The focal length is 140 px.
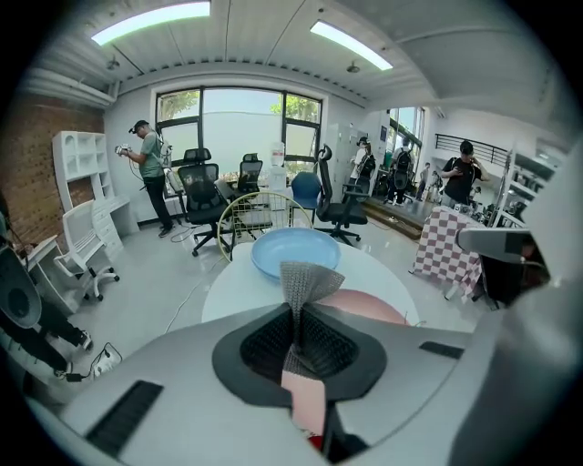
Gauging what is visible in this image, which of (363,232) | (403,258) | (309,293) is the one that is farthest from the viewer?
(363,232)

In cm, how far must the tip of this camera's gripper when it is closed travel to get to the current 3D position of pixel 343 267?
31.0

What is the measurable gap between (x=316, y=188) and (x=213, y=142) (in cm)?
221.9

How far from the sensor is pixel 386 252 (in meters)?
1.613

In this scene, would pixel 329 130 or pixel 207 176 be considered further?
pixel 329 130

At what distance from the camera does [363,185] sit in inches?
91.34

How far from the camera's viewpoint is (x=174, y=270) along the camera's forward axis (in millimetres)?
1158

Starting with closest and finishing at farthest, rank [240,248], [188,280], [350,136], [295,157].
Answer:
[240,248], [188,280], [350,136], [295,157]

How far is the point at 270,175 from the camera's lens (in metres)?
2.404

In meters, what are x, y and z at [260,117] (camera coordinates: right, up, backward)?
(-0.647, 2.381, -2.269)

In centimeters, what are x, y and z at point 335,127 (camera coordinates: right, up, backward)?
(87.2, 217.7, -232.3)

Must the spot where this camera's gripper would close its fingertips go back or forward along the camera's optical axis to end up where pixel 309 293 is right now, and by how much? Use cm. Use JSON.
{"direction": "back", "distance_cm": 2.1}

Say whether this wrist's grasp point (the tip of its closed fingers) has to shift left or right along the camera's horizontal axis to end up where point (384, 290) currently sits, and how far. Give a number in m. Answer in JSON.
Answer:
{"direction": "right", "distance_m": 0.230}

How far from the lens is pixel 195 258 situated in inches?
53.05

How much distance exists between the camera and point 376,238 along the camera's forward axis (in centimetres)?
193.9

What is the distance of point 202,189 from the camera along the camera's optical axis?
1.504 metres

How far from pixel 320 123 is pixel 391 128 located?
2.696 metres

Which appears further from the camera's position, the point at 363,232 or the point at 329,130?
the point at 329,130

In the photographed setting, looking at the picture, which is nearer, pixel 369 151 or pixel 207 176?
pixel 207 176

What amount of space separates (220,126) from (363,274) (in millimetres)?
3215

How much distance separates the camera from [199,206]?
1509mm

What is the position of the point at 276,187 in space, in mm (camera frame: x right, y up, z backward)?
(-314, 897, -2554)

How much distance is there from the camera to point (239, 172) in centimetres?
262.9

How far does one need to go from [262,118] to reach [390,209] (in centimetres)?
325.4

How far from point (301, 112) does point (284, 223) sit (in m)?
2.594

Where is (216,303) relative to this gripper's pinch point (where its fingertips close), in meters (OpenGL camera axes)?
(-0.177, -0.099, -0.152)

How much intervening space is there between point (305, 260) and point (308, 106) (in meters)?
3.651
